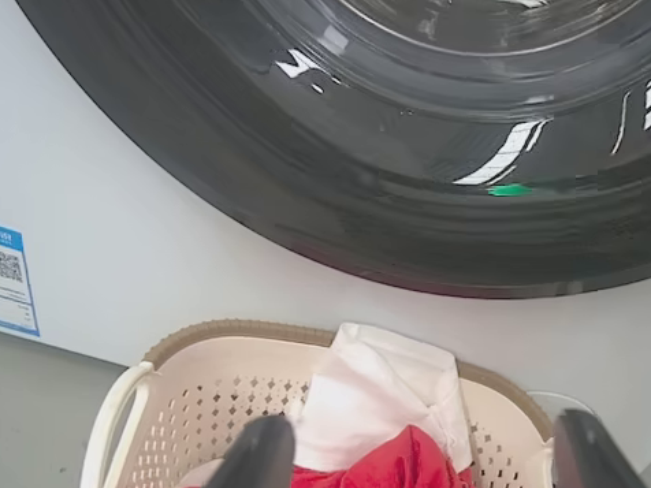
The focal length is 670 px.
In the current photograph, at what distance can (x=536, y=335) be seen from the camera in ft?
1.459

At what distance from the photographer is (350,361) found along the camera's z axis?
458 millimetres

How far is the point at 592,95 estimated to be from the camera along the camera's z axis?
34.8 cm

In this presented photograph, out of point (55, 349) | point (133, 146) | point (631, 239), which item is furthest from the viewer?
point (55, 349)

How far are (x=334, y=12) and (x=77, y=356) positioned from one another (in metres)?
0.364

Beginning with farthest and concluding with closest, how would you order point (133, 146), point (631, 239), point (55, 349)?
point (55, 349)
point (133, 146)
point (631, 239)

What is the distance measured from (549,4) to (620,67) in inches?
2.03

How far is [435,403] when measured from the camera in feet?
1.522

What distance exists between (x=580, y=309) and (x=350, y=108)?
202 mm

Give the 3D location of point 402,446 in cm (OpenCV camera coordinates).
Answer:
(5.0, 13.1, 41.7)

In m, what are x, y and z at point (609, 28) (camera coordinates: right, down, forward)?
(0.148, -0.113, 0.342)

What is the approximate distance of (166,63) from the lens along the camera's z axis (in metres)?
0.351

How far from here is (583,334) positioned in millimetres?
436

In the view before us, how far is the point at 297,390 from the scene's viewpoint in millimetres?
487

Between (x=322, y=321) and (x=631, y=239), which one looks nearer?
(x=631, y=239)

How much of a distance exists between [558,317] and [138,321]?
0.311 m

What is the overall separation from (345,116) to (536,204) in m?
0.112

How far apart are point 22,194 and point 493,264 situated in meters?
0.314

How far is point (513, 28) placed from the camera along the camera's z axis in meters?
0.366

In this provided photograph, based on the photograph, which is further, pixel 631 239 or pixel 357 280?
pixel 357 280

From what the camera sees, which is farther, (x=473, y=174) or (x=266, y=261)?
(x=266, y=261)

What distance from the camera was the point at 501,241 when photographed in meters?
0.362

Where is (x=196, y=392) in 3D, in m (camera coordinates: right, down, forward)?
(-0.089, 0.105, 0.472)
